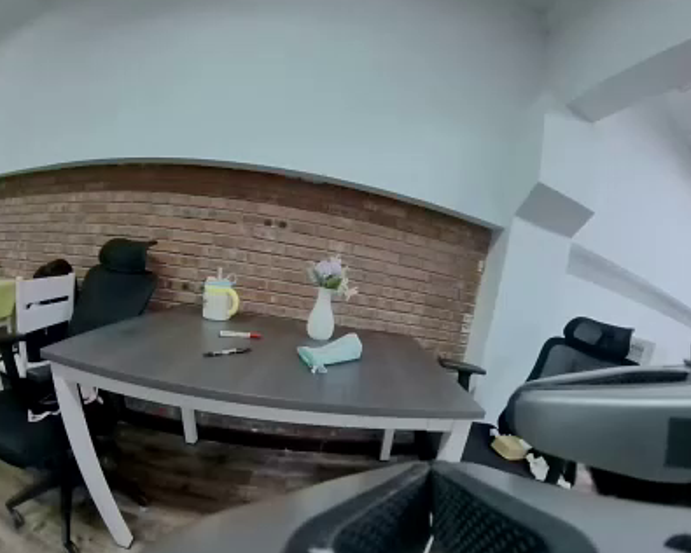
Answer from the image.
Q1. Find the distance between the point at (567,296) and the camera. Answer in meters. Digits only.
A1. 1.324

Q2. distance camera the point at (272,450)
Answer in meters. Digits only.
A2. 1.340

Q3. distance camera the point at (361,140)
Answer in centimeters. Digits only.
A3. 120.3

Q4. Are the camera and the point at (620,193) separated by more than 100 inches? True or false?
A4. false

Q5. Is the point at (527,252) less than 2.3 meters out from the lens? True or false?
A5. true

